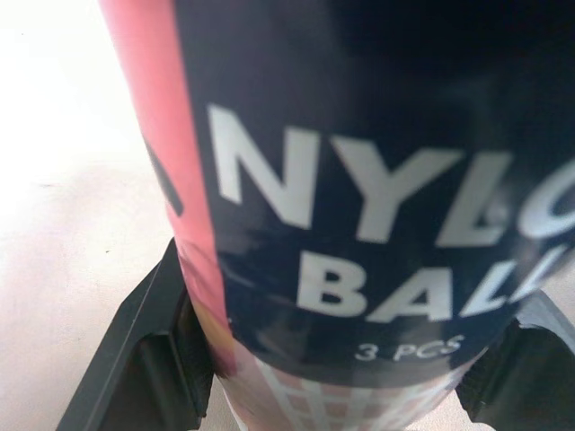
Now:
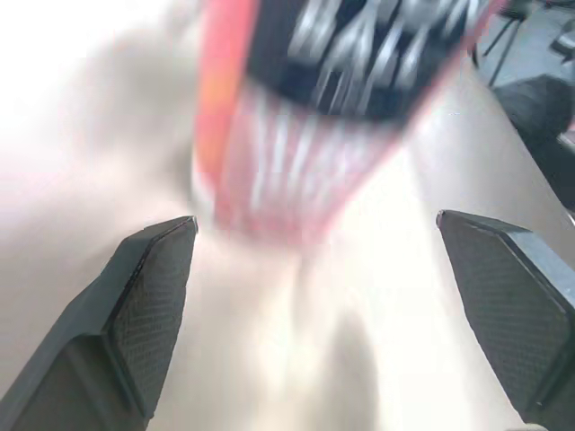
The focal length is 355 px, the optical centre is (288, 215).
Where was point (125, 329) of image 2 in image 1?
on the gripper
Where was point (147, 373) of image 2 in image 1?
on the gripper
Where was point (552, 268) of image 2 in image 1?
on the gripper
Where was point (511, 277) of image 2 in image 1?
on the gripper
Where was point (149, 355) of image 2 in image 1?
on the gripper
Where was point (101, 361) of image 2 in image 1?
on the gripper
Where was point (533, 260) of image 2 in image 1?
on the gripper
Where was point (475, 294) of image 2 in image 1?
on the gripper
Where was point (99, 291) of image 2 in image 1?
on the gripper
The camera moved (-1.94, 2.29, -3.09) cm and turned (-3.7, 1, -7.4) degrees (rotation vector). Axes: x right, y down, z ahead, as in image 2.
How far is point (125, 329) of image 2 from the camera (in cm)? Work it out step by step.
Match in image 1: it moves with the camera, so can't triangulate
Depth by eye ≈ 6.0 cm
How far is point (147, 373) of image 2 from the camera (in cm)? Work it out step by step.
Match in image 1: it moves with the camera, so can't triangulate
Depth by eye ≈ 6.8 cm
